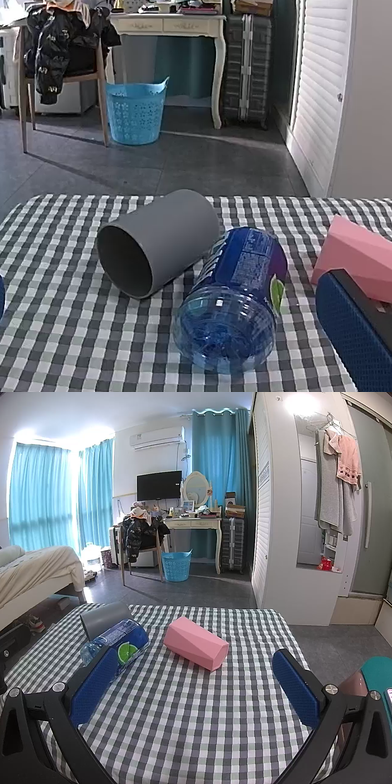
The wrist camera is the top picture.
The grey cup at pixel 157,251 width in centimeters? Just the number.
7.0
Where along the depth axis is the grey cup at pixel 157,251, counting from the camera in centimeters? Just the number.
30.0
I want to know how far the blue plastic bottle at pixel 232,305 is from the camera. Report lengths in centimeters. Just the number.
23.0
